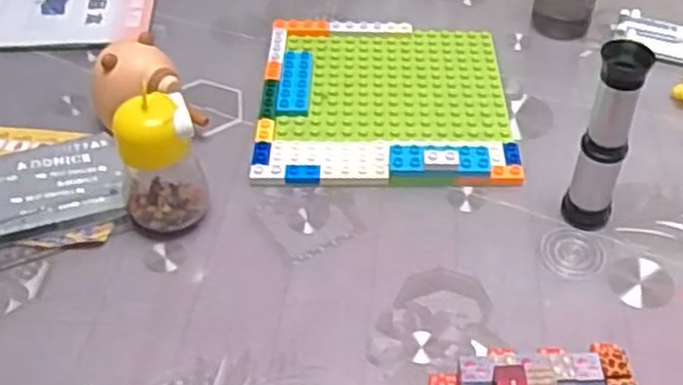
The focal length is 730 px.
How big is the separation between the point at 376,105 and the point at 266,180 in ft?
0.508

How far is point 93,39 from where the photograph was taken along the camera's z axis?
2.705 ft

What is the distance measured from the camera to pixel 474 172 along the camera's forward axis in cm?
66.4

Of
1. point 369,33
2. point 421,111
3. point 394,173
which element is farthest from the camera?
point 369,33

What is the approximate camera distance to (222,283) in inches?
23.99

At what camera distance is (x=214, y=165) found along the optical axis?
0.695m

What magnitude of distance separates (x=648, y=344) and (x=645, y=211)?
0.141 m

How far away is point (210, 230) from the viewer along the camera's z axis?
0.645m

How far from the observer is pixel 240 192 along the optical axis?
26.27 inches

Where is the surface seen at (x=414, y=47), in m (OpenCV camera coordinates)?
(0.083, -0.164, 0.823)

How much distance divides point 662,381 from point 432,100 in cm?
36.0

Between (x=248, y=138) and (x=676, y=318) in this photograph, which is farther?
(x=248, y=138)

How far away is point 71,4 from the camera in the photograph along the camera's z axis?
0.854 meters

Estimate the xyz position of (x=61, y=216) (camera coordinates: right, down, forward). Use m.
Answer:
(-0.226, 0.019, 0.634)

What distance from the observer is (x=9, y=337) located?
58.3 cm

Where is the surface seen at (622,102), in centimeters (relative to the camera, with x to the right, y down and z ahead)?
(22.3, -7.2, 55.8)

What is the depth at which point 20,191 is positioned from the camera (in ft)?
2.084

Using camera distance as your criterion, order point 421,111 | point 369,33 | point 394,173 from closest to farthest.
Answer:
point 394,173 < point 421,111 < point 369,33

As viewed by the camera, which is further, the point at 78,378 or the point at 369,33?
the point at 369,33

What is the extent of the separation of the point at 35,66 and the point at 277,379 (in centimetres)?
44.8

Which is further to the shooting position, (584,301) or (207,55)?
(207,55)

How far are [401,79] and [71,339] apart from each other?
407mm

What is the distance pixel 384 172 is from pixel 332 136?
0.245 feet
